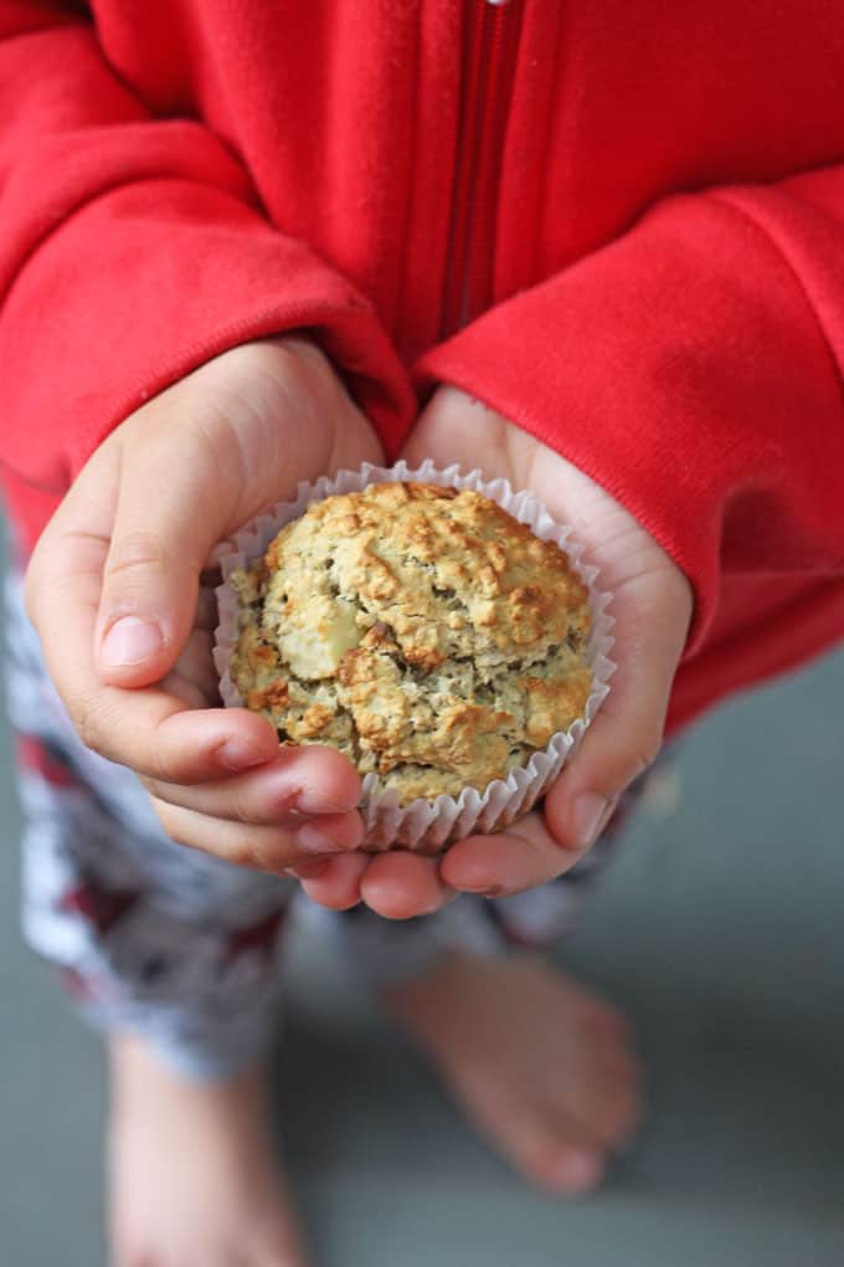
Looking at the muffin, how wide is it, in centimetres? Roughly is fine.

about 6 cm

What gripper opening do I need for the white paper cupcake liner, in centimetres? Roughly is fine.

about 7 cm

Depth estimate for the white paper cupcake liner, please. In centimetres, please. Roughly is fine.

about 34 cm

